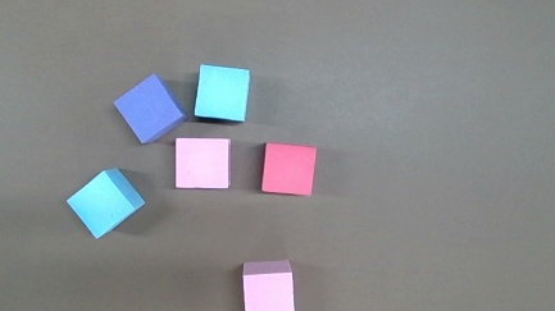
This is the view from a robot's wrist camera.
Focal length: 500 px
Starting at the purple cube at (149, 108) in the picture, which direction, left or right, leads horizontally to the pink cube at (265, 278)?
right
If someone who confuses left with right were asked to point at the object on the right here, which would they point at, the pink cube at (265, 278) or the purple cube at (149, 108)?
the purple cube
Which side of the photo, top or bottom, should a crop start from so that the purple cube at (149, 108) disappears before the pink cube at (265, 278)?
top
